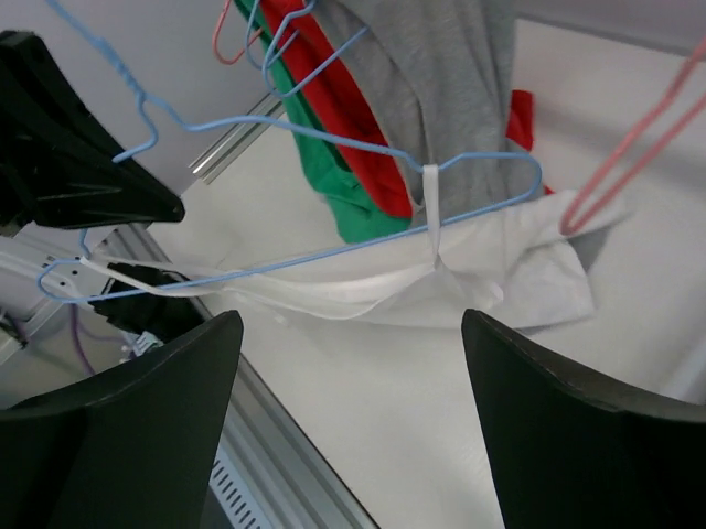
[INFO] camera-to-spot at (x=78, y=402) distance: 7.1 cm
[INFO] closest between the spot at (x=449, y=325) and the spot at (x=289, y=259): the spot at (x=449, y=325)
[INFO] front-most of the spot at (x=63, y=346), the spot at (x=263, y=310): the spot at (x=263, y=310)
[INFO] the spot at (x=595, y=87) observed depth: 59.9 cm
